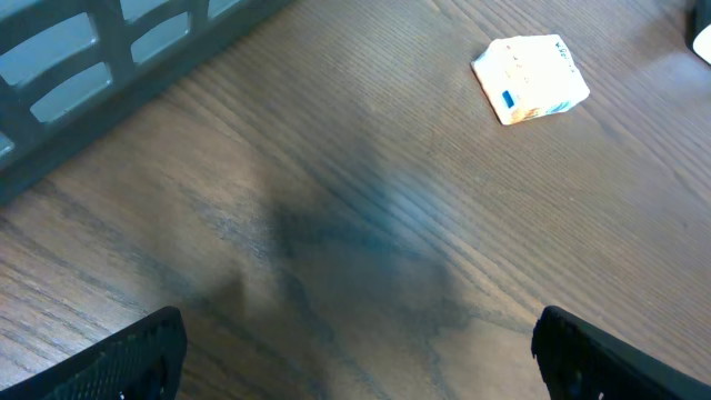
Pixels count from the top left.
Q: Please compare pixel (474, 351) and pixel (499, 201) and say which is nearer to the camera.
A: Pixel (474, 351)
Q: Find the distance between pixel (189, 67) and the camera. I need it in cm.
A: Roughly 17.5 cm
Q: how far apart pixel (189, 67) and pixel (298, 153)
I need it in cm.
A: Roughly 6.7 cm
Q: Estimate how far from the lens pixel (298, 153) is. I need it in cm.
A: Roughly 18.4 cm
